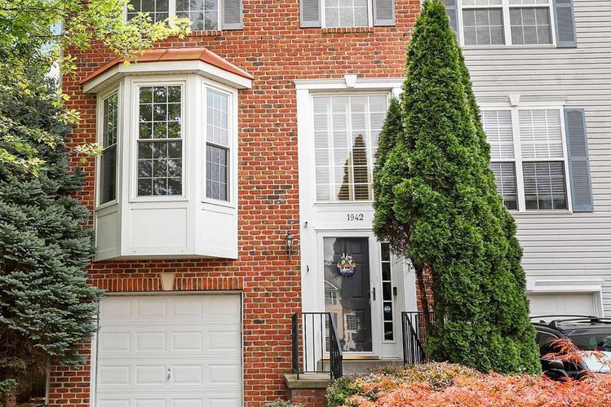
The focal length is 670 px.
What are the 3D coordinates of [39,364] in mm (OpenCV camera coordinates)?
(-4053, 2440, 9967)

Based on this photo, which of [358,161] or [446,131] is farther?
[358,161]

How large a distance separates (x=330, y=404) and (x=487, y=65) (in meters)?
7.73

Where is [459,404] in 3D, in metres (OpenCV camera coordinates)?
(0.98, 1.30, 4.53)

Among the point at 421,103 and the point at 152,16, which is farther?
the point at 152,16

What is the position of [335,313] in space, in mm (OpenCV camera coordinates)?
(454, 1749, 10931)

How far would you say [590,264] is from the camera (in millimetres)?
12595

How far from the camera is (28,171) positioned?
31.1 ft

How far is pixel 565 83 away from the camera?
13.1 metres

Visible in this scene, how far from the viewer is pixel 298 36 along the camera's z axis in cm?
1150

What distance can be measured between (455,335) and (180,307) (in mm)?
4531

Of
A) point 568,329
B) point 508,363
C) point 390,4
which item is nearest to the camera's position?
point 508,363

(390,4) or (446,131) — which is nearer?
(446,131)

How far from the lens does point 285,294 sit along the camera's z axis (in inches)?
425

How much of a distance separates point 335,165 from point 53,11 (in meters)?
5.36

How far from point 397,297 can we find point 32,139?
6275 mm

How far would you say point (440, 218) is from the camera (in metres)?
8.69

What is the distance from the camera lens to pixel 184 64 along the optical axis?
1039 cm

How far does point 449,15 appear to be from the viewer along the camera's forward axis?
13.1 meters

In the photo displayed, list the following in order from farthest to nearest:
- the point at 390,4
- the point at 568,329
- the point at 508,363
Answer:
1. the point at 390,4
2. the point at 568,329
3. the point at 508,363

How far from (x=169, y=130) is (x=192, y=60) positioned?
1.17 meters

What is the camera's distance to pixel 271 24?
11.5 metres

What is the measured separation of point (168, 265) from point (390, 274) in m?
3.57
